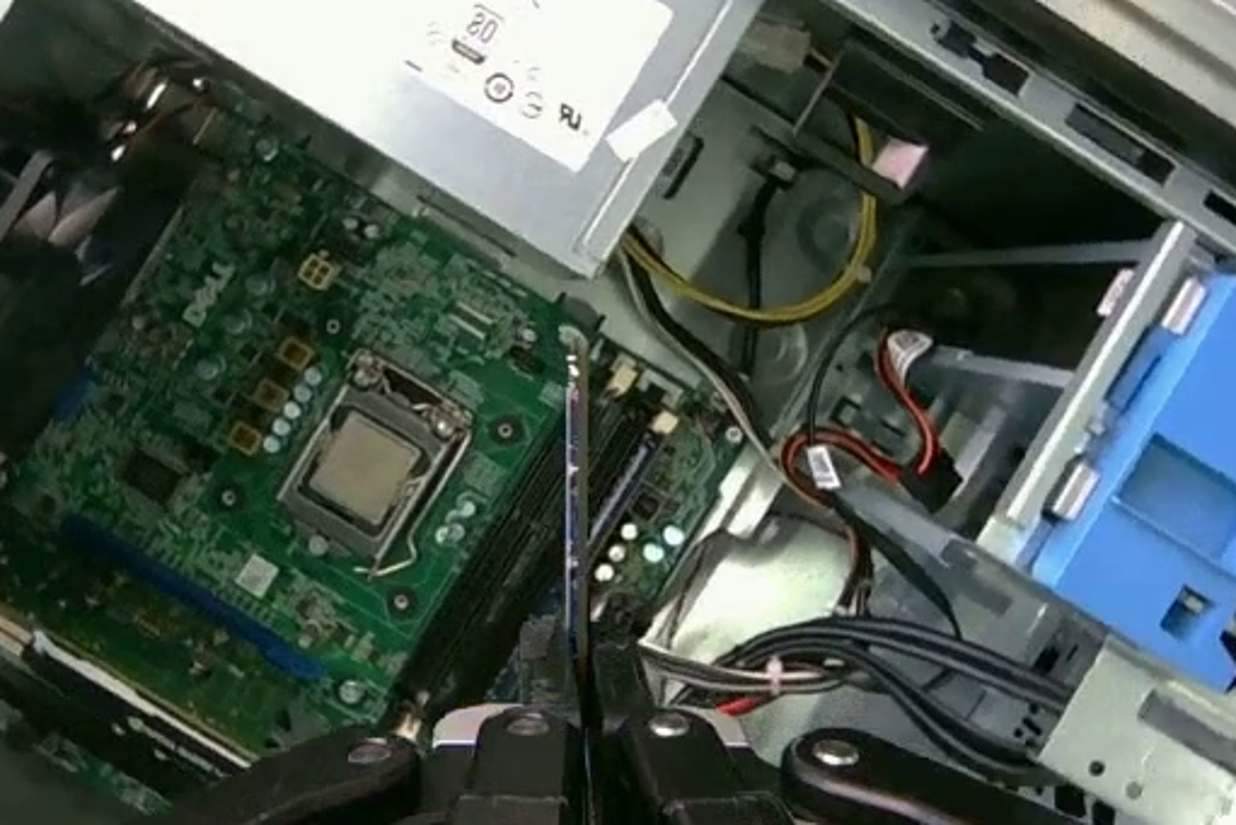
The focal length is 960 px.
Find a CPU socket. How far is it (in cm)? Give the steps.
Pixel: (390, 441)
Edges: (327, 534), (423, 383)
Size in pixels = √((423 − 327)² + (534 − 383)²) = 179 px
True size ≈ 6.6 cm
Distance from the camera = focal length × true size ÷ size in pixels = 960 × 6.6 ÷ 179 = 35.4 cm
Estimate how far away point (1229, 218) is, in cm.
21.3
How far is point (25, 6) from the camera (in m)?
0.209
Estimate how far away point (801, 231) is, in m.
0.371
